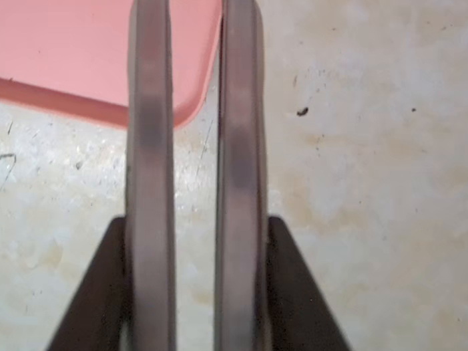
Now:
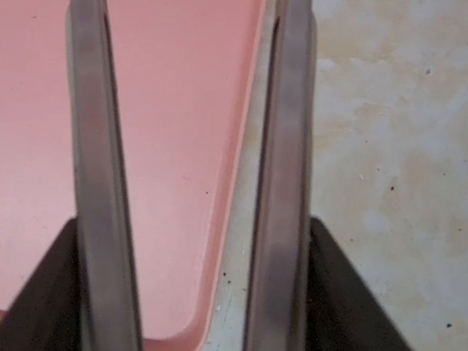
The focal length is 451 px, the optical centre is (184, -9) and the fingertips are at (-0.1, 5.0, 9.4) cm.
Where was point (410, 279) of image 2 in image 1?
[382, 66]
